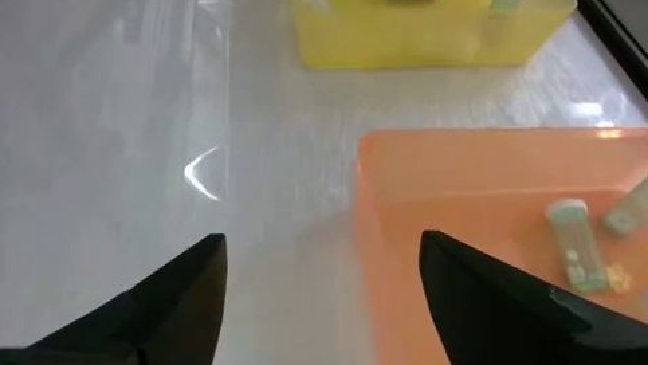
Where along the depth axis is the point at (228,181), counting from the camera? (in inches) 13.0in
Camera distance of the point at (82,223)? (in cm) 29.5cm
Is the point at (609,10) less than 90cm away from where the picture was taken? Yes
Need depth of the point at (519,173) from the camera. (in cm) 33.7cm
